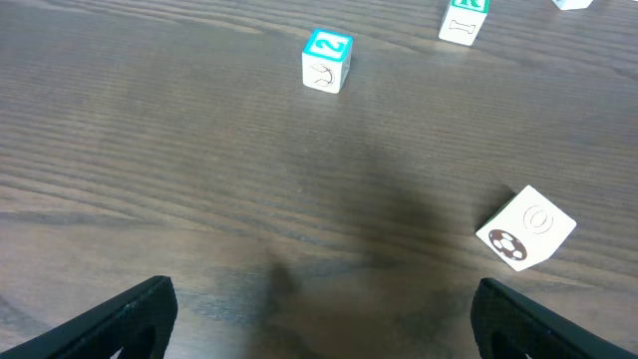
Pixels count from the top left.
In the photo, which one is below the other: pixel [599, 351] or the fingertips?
pixel [599, 351]
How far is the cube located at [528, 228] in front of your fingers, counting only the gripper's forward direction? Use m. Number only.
0.067
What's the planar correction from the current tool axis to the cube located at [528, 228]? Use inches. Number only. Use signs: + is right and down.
(+4.2, +0.9)
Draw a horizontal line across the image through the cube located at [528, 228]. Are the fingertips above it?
no
